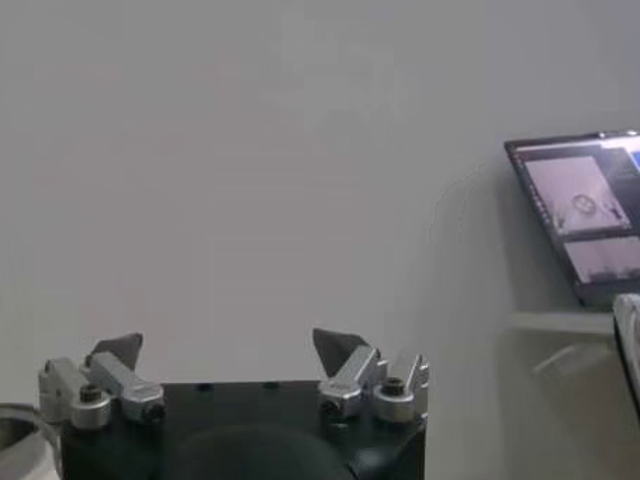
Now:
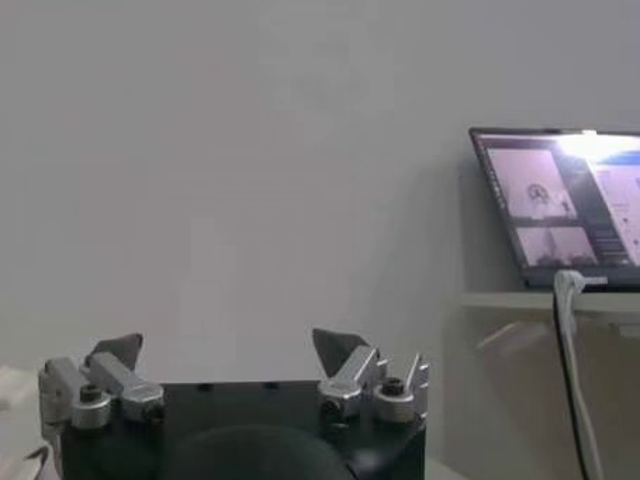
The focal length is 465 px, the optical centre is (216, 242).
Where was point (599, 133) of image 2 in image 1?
out of view
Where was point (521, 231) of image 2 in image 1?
[569, 246]
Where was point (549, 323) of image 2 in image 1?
[610, 343]
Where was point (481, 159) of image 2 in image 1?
[520, 174]
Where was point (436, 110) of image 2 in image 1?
[467, 126]
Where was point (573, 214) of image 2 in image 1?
[625, 223]
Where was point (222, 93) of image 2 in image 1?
[248, 132]
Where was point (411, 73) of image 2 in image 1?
[438, 92]
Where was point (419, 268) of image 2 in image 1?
[464, 289]
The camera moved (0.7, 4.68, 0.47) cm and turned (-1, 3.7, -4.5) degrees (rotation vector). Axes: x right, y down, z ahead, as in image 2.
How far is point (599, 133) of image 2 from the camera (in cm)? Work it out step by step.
In image 1: out of view, so can't triangulate
Estimated depth ~ 76.1 cm
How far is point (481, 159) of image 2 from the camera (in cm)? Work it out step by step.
In image 1: (520, 174)
Lens distortion: small
Corrected for the turn = (520, 174) rotated by (1, -3.7, 4.5) degrees = (484, 191)
Parallax in y = 191 - 159 = 32 px
Pixels from centre = 191 - 242 = -51 px
Depth = (focal length * move down - pixels from centre * move ahead) / parallax = (465 * 4.68 - (-51) * 0.47) / 32 = (2176.2 - (-23.97)) / 32 = 2200.17 / 32 = 68.8 cm
